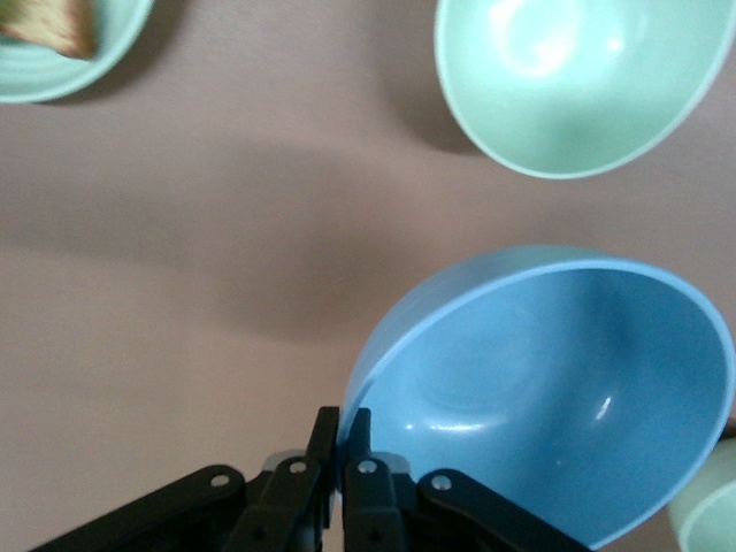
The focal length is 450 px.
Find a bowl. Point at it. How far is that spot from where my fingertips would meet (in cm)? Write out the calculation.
Where the fingertips would meet: at (343, 449), depth ≈ 16.4 cm
Bowl: at (566, 89), depth ≈ 24.8 cm
Forward = object depth − fingertip depth = 24.8 − 16.4 = 8.4 cm
Right of the fingertips ≈ 11.9 cm
Down from the fingertips ≈ -17.0 cm
Distance = √(forward² + right² + down²) = √(8.4² + 11.9² + (-17.0)²) = 22.4 cm
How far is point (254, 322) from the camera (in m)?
0.33
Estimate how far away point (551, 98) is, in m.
0.25
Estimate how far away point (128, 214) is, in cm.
28.8
